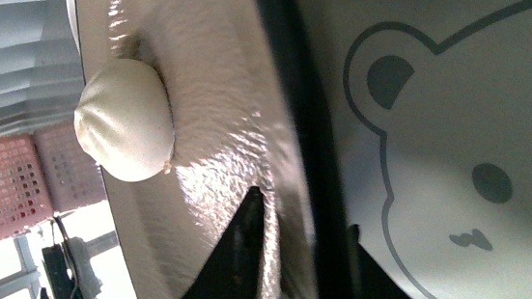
Is the bun seen at x=126, y=121 narrow enough to fit between fingers with a 2.2 cm opening? No.
Which side of the image would the bun seen at x=126, y=121 move toward on its way to the plate seen at x=209, y=67, the left or the right? Right.
Toward the plate seen at x=209, y=67, does the bun seen at x=126, y=121 need to move up or down in the image? Up.
